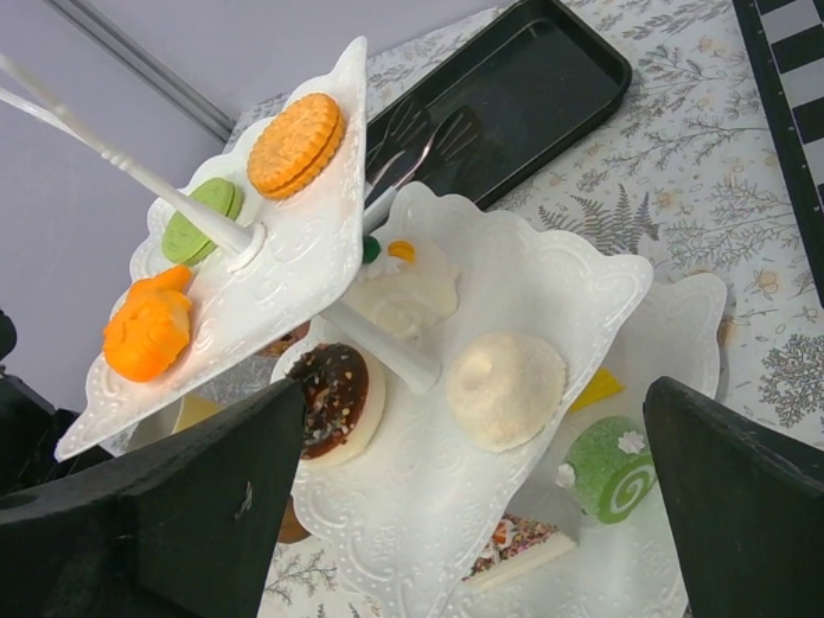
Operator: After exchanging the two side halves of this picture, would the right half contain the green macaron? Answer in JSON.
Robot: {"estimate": "yes"}
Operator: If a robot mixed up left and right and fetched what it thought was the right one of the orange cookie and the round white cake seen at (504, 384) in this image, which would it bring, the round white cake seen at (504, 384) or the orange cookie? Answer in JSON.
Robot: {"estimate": "the orange cookie"}
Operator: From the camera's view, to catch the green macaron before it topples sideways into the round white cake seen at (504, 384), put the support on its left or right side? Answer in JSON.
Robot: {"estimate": "right"}
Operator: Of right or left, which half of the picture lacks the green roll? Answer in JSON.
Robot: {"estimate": "left"}
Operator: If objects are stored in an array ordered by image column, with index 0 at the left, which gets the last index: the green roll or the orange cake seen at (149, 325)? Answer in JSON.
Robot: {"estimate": "the green roll"}
